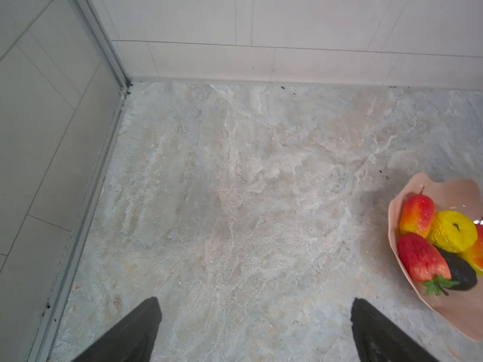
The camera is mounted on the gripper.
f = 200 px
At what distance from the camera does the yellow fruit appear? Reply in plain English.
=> About 13.2 in from the camera.
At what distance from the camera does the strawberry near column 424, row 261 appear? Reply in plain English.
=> About 12.2 in from the camera.
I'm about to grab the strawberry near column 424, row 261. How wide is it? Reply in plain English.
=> Maybe 2.1 in.
